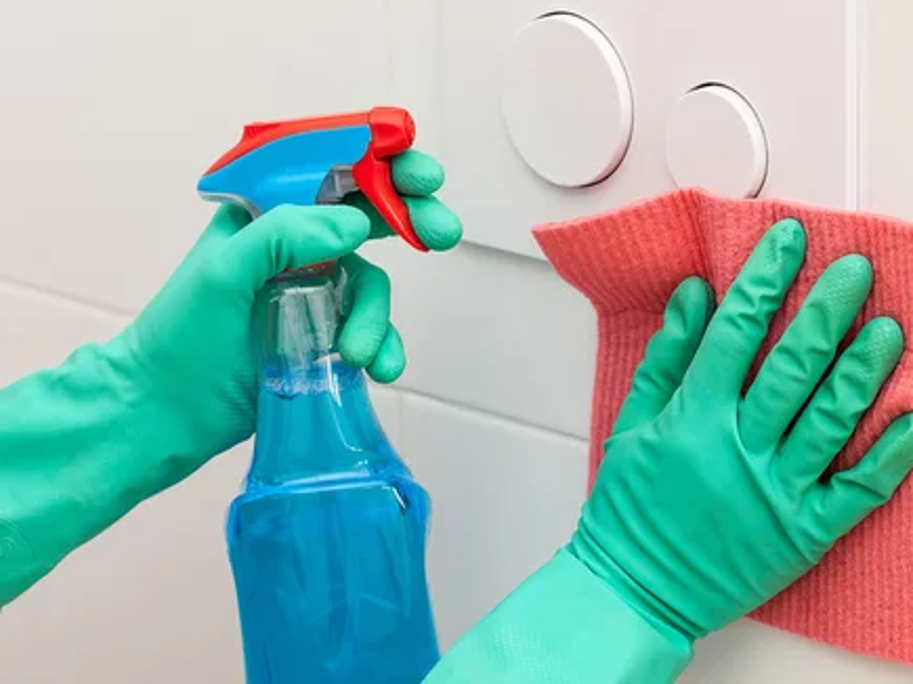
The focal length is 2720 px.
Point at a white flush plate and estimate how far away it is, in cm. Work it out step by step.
Pixel: (657, 47)
Endpoints: (443, 47), (851, 59)
Apparent size = sqrt((851 - 443)**2 + (59 - 47)**2) = 408 px
True size ~ 18.4 cm
Depth = focal length * true size / apparent size = 2720 * 18.4 / 408 = 122.7 cm
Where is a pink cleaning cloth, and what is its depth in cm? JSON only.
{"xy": [714, 252], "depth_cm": 122.2}
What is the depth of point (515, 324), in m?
1.344
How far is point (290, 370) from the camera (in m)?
1.255
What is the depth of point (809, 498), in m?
1.199
